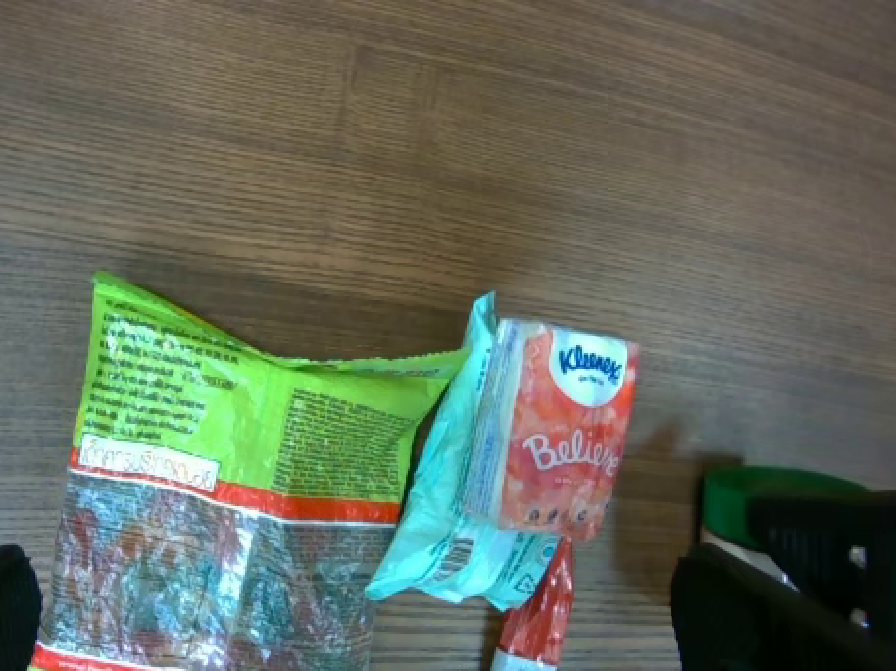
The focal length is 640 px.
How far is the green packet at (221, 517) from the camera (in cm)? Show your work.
True size: about 12.1 cm
Endpoints: (65, 489), (385, 548)
Size in pixels = sqrt((385 - 65)^2 + (548 - 489)^2) = 325 px
Depth = focal length * true size / size in pixels = 640 * 12.1 / 325 = 23.8 cm
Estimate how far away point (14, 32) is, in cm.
23.0
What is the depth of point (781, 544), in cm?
23.7
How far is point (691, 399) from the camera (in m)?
0.317
